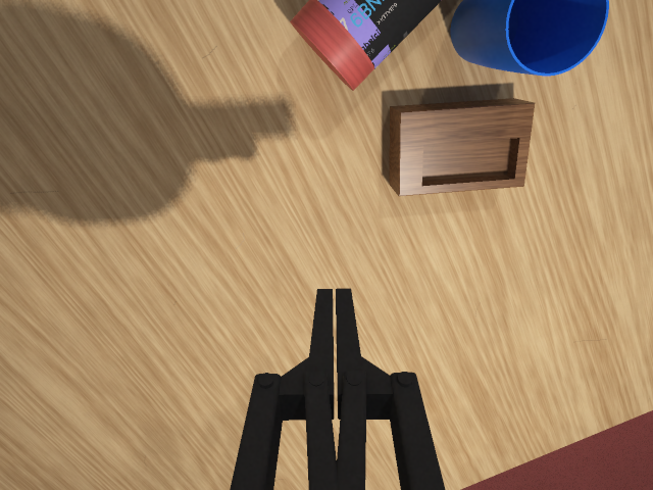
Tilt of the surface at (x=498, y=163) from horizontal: 0 deg
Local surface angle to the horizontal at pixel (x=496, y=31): 90 deg
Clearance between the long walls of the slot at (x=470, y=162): 2.4cm
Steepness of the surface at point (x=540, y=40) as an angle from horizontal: 87 deg
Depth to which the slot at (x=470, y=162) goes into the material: 1.0cm
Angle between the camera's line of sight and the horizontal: 66 deg
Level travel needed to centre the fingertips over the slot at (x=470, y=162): 9.3cm
